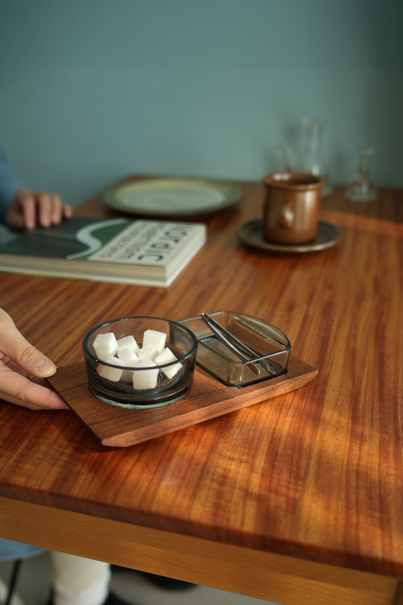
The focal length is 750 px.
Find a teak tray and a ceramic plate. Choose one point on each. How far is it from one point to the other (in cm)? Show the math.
Teak tray: at (173, 413), depth ≈ 64.3 cm
Ceramic plate: at (171, 196), depth ≈ 127.7 cm
Difference in the image plane ≈ 27.5 cm
Depth difference = 127.7 - 64.3 = 63.4 cm
Straight-line distance = sqrt(difference in the image plane^2 + depth difference^2) = sqrt(27.5^2 + 63.4^2) = 69.1 cm
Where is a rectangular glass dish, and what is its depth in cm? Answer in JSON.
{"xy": [247, 335], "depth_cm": 74.1}
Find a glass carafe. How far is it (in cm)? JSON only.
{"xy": [315, 151], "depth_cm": 133.8}
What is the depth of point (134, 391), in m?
0.644
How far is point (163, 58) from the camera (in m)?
1.382
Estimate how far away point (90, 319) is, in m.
0.835
